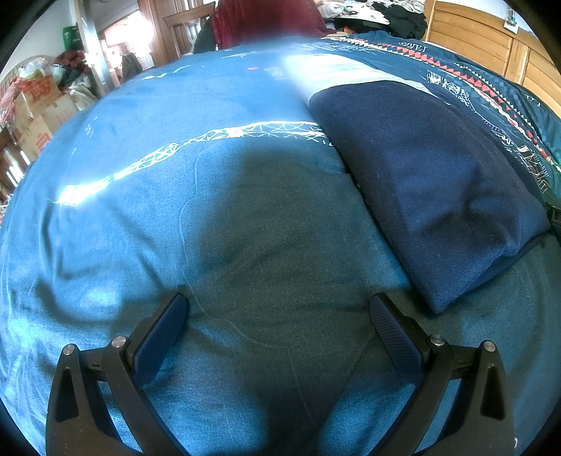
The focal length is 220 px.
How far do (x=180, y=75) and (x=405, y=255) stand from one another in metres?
0.599

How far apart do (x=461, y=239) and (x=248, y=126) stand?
199 millimetres

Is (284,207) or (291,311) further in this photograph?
(284,207)

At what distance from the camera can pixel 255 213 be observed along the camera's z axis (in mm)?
133

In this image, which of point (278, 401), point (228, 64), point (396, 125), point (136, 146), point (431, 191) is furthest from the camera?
point (228, 64)

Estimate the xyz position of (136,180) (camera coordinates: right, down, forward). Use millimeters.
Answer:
(-128, -46, 157)

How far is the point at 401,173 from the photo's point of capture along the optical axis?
121mm

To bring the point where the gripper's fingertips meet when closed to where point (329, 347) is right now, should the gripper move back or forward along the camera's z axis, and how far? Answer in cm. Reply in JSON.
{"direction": "back", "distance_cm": 3.7}

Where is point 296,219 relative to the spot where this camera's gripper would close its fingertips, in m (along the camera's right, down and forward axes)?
(0.010, -0.043, 0.002)

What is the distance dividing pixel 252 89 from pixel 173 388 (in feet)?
1.139

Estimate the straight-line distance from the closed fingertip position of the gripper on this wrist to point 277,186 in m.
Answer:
0.068

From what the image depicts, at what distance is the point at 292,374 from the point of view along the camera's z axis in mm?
86

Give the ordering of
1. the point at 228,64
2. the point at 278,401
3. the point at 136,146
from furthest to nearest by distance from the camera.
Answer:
the point at 228,64 → the point at 136,146 → the point at 278,401

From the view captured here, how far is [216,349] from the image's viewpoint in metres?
0.093

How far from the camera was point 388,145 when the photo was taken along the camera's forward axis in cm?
13.4

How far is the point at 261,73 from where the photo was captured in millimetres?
317

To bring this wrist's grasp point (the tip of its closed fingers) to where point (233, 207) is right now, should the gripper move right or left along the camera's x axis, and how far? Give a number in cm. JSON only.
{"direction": "left", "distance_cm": 3.0}

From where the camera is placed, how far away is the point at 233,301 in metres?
0.106

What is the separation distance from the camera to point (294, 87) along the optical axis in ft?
0.858

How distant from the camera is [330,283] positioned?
4.40 inches

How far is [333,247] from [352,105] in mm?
136

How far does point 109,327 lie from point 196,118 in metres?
0.233

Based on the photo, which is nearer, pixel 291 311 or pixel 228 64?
pixel 291 311

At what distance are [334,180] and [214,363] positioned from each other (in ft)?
0.468

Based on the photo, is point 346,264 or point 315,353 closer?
point 315,353

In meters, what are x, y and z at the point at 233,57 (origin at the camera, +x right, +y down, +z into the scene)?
(-0.138, -0.513, 0.470)

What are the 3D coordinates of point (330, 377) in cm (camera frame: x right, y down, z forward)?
(2.4, 7.0, 8.5)
